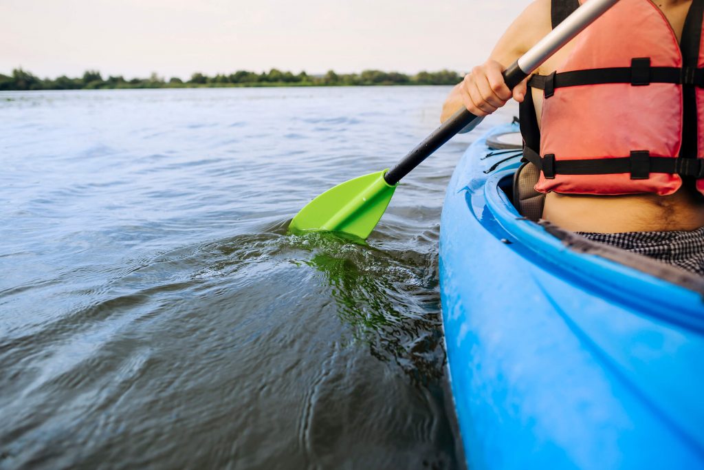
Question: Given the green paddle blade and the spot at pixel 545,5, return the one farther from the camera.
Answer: Comparing the green paddle blade with the spot at pixel 545,5, the object at greater depth is the green paddle blade.

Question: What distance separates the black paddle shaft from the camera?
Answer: The camera is separated from the black paddle shaft by 95 centimetres.

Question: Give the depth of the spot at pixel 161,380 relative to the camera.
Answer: In camera coordinates, the spot at pixel 161,380 has a depth of 80 centimetres.

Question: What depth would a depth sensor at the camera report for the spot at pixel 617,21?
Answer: Relative to the camera, the spot at pixel 617,21 sits at a depth of 69 centimetres.

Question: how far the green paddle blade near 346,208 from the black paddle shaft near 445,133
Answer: A straight line from the green paddle blade near 346,208 to the black paddle shaft near 445,133 would be 46 centimetres long.

